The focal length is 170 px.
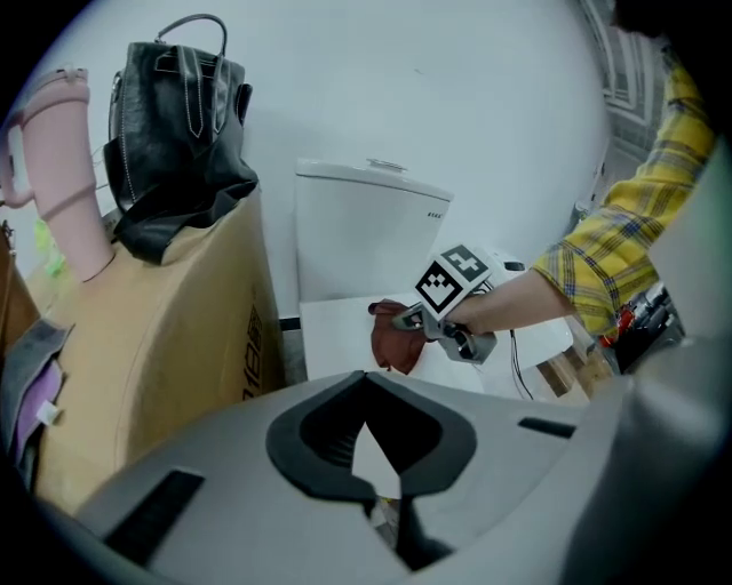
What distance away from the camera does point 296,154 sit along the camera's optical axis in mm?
356

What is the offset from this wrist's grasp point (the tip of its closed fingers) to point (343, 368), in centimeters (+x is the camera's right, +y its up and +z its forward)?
(-4.8, -9.2, 19.2)

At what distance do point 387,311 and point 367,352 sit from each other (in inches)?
3.65

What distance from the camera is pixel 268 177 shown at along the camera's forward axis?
36.8cm

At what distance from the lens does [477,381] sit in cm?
33.8

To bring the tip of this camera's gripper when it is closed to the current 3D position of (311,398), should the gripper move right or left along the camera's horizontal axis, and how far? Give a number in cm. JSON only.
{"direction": "left", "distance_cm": 3.4}

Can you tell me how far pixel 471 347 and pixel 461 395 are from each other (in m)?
0.192

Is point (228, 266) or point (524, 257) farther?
point (524, 257)

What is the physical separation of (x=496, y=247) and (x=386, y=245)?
981 millimetres

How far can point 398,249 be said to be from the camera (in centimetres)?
40.7

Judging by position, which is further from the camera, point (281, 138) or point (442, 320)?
point (281, 138)

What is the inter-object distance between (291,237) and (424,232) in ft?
1.280

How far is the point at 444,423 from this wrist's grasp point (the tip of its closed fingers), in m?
0.061

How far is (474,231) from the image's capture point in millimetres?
762

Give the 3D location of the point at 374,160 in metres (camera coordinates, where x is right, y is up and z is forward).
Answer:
(0.019, 0.270, 0.308)

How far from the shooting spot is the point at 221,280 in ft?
0.574

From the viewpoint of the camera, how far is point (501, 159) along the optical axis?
527mm

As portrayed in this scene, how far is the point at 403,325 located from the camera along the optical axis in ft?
0.986

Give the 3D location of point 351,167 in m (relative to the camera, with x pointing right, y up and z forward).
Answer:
(-0.023, 0.208, 0.255)

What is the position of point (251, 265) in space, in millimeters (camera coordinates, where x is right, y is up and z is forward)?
(-238, 52, 320)

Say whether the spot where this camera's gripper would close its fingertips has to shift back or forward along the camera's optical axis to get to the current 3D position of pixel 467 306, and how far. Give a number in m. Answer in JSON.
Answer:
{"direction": "forward", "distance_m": 0.106}

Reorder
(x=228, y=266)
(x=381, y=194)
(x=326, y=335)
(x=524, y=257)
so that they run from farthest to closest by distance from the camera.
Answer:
(x=524, y=257) → (x=326, y=335) → (x=381, y=194) → (x=228, y=266)

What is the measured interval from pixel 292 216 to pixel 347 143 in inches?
10.05

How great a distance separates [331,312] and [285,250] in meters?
0.294

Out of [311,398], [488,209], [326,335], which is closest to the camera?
[311,398]

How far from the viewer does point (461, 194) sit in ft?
1.966

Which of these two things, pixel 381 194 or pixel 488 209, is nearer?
pixel 381 194
